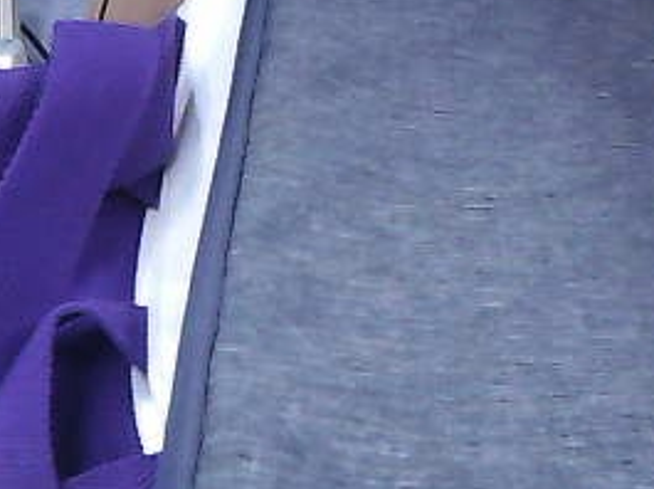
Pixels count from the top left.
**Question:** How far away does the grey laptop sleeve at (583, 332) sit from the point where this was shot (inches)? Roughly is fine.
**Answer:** ~10 inches

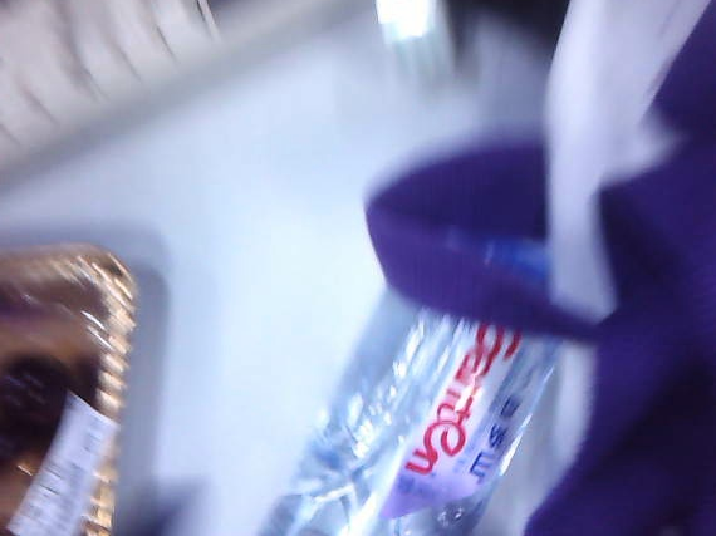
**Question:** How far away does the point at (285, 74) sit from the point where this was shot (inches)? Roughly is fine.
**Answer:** ~10 inches

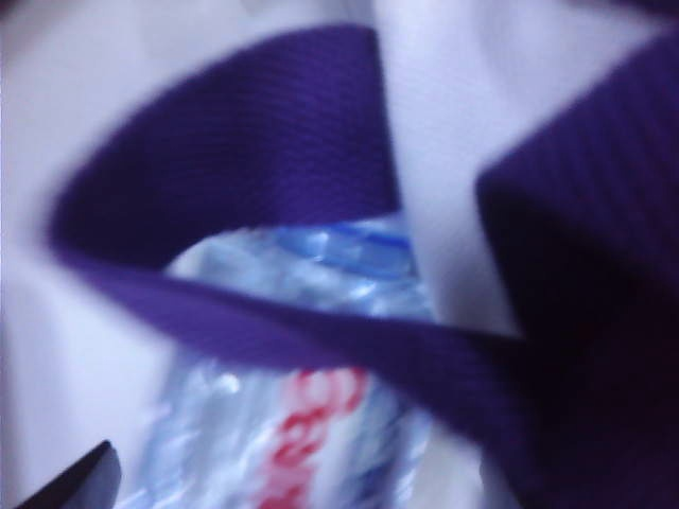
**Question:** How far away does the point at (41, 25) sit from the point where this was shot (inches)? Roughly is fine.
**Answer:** ~6 inches

